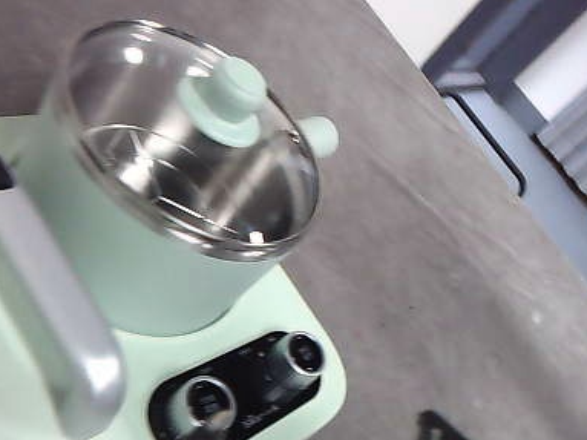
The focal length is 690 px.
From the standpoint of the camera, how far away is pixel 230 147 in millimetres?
381

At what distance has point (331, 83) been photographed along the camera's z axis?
0.838m

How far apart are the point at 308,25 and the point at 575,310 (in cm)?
48.7

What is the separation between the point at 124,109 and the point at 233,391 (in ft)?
0.591

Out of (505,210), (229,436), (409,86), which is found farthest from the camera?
(409,86)

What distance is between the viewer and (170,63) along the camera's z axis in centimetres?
42.8

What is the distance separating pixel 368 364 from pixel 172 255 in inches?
10.96

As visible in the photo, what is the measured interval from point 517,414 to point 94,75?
48.4 cm

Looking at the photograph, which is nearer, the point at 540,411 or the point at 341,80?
the point at 540,411

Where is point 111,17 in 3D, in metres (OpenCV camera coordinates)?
(-0.166, -0.184, 0.659)

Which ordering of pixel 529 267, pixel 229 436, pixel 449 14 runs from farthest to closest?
pixel 449 14, pixel 529 267, pixel 229 436

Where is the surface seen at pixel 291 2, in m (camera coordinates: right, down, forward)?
(-0.001, -0.275, 0.906)

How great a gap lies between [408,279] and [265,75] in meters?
0.268

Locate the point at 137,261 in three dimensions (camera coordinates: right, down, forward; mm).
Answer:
(-77, 21, 346)

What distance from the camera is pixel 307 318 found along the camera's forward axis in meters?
0.479

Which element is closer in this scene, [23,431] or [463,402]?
[23,431]

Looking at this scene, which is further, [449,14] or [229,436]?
[449,14]

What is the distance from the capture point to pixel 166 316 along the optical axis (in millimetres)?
381

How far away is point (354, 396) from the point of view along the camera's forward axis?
53.8 cm

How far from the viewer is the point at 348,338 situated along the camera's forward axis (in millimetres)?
577

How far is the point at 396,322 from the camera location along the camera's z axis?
626 mm

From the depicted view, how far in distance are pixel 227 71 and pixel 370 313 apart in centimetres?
31.2

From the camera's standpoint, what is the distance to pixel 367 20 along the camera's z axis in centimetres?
102.0
